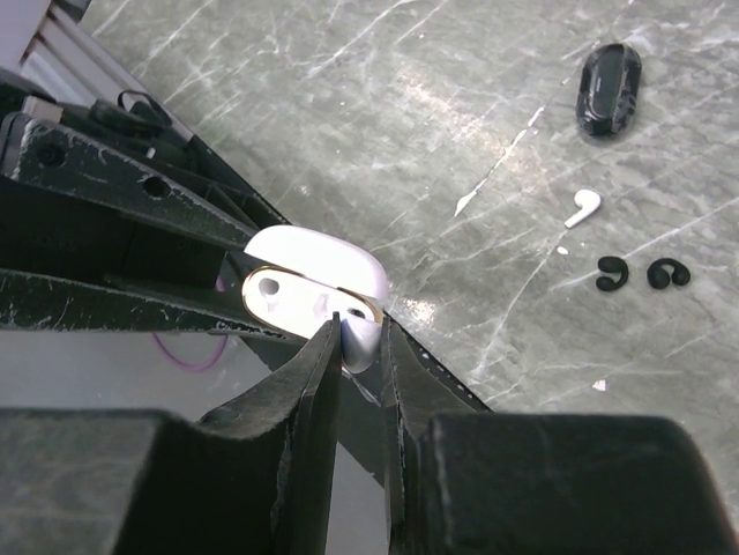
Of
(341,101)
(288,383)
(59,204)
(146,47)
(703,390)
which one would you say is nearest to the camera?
(288,383)

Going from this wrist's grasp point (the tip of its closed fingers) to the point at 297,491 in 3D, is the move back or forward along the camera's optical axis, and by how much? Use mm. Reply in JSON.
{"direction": "back", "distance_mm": 83}

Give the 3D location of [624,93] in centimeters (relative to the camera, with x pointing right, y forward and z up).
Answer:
(17.5, 32.0, 12.9)

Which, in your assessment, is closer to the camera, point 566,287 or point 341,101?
point 566,287

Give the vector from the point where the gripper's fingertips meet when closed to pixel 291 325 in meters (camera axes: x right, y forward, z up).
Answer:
(-0.027, 0.020, 0.000)

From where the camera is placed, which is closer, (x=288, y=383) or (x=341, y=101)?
(x=288, y=383)

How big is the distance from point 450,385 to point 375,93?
266 millimetres

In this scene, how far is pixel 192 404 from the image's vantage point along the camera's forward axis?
469mm

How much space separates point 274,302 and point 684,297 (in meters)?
0.304

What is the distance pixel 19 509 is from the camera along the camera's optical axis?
3.0cm

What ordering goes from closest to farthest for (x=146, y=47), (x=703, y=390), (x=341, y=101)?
1. (x=703, y=390)
2. (x=341, y=101)
3. (x=146, y=47)

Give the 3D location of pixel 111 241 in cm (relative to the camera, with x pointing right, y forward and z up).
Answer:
(-10.8, 18.3, 1.4)

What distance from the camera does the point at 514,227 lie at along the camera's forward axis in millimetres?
367

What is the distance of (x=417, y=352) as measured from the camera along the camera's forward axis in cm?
39.3

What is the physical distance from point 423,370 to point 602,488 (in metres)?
0.072

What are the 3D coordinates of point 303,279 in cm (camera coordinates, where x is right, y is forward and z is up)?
(-2.7, 16.7, -0.2)

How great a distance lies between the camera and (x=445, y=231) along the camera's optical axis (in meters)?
0.386

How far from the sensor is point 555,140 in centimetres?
35.7

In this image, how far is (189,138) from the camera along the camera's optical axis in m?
0.478

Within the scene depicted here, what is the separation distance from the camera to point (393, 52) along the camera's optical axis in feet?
1.324

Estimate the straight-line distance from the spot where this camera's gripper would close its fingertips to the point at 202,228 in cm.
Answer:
7.4

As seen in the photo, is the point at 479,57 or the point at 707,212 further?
the point at 479,57

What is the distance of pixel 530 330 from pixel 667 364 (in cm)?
9.9

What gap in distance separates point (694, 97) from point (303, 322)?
336 millimetres

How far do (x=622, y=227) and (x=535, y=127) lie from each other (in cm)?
10.3

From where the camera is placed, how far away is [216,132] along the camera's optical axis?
1.534ft

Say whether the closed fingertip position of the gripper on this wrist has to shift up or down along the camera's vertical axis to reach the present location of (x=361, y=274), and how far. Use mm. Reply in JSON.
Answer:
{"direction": "up", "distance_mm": 19}
